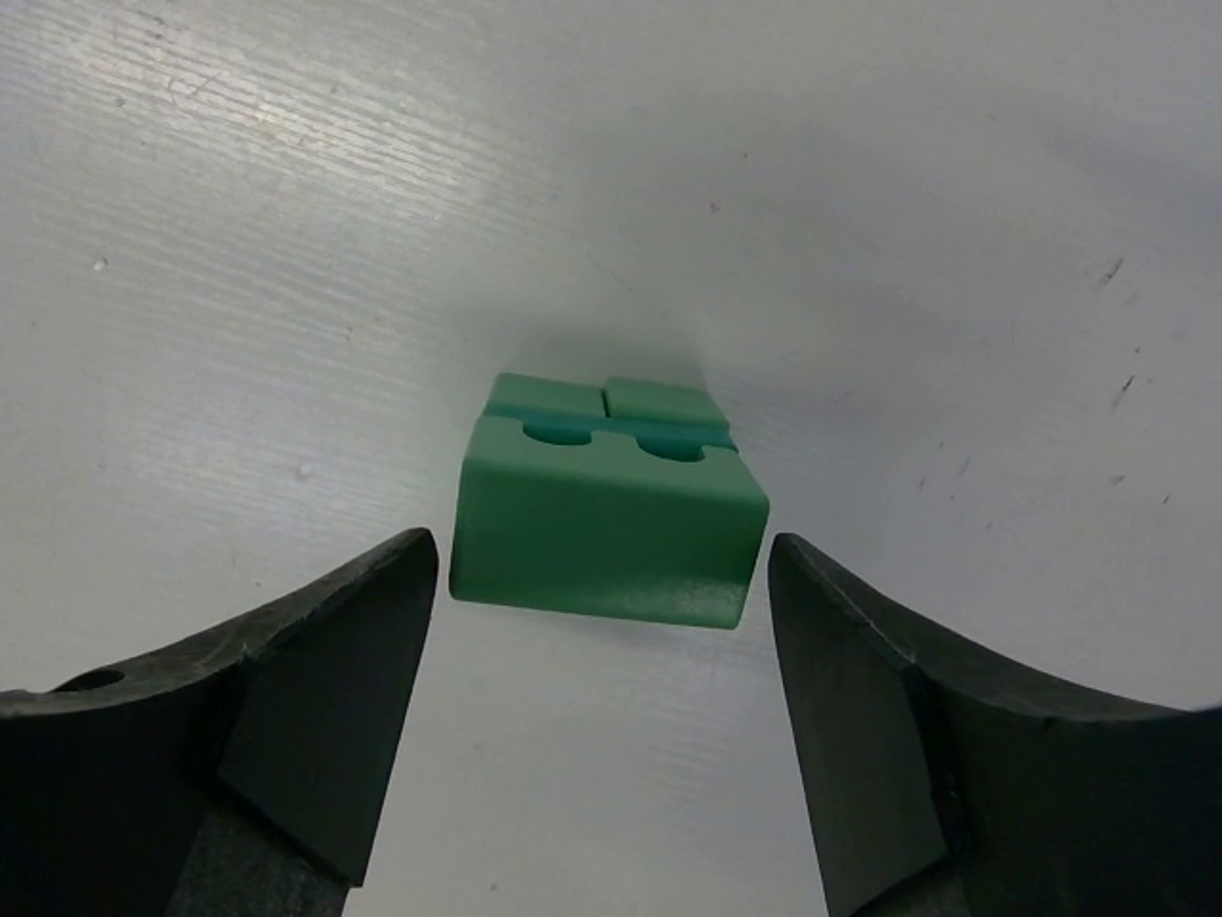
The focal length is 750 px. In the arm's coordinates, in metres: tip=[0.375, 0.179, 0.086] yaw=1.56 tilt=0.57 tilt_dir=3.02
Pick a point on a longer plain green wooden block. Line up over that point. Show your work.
Longer plain green wooden block: pixel (600, 526)
Going straight down, the gripper lands at: (598, 549)
Error right in the image ≈ 0.001 m
Error up in the image ≈ 0.008 m
Image right, in the arm's axes = (cos(yaw), sin(yaw)) = (cos(1.56), sin(1.56)) = (0.011, 1.000)
Image up, in the arm's axes = (-sin(yaw), cos(yaw)) = (-1.000, 0.011)
Move = error right × image right + error up × image up = 0.001 × (0.011, 1.000) + 0.008 × (-1.000, 0.011) = (-0.008, 0.001) m
Goal = tip + move = (0.375, 0.179) + (-0.008, 0.001) = (0.367, 0.180) m
Length of the move = √((-0.008)² + 0.001²) = 0.008 m
Lined up before the move (within 0.02 m)? 0.008 < 0.02, so yes
